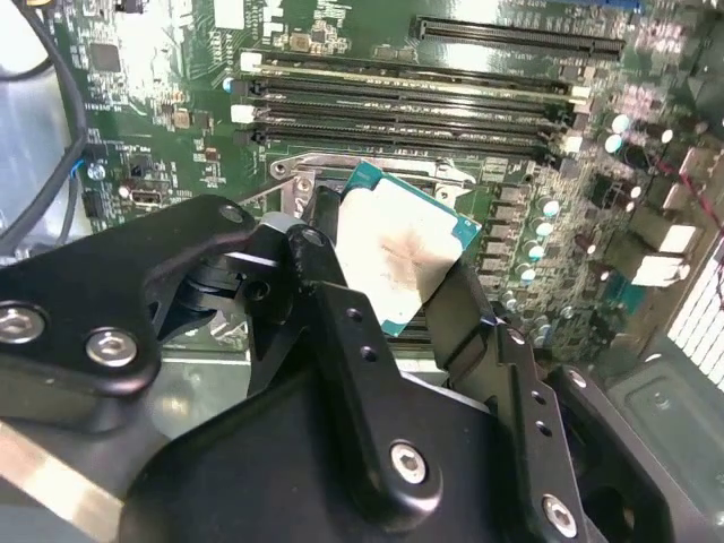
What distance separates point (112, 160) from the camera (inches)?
Around 8.4 inches.
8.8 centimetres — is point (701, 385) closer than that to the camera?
No.
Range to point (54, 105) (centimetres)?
Around 21.0 centimetres.
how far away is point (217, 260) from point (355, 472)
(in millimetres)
Around 58 millimetres.
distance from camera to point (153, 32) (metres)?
Around 0.187 metres.
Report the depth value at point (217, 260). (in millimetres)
Around 101 millimetres.
